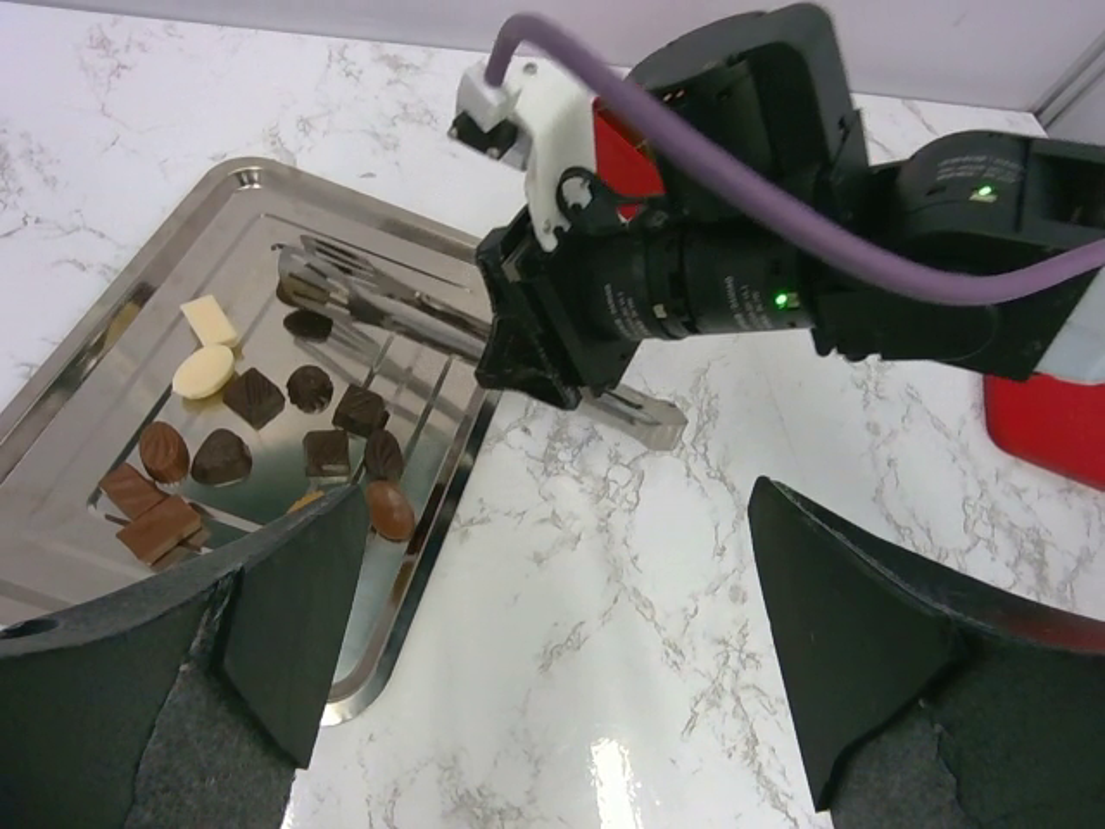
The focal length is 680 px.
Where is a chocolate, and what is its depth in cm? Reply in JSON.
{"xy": [251, 396], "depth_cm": 41.1}
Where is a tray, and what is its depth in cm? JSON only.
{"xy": [82, 410], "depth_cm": 40.0}
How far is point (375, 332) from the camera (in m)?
0.47
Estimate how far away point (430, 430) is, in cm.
44.6
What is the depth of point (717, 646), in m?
0.42
